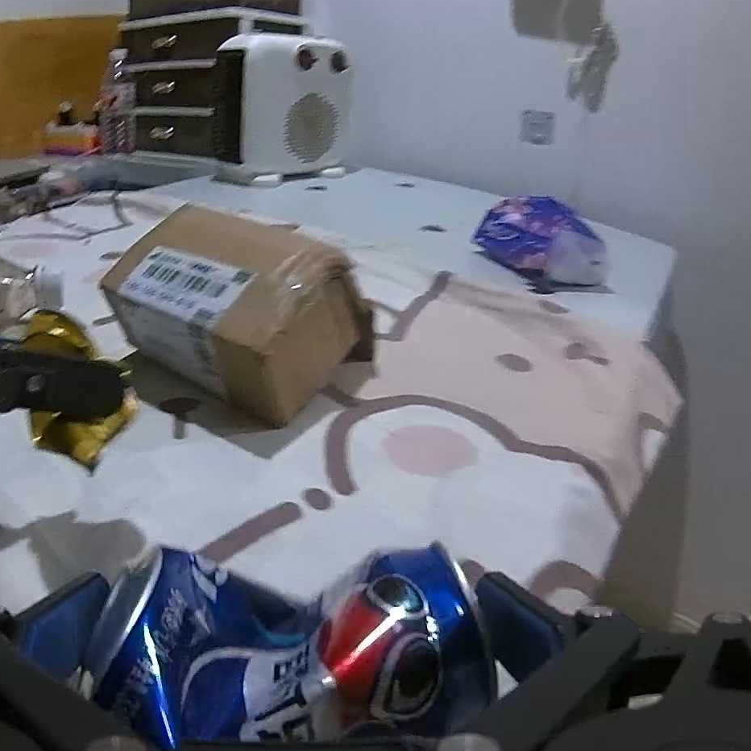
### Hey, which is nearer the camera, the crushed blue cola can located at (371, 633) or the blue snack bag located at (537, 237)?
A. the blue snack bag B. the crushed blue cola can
B.

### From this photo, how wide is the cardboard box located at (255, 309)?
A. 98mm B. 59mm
A.

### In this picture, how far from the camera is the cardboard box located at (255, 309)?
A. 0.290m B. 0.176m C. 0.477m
A.

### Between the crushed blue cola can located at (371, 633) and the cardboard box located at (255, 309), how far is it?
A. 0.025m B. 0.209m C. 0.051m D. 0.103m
B.

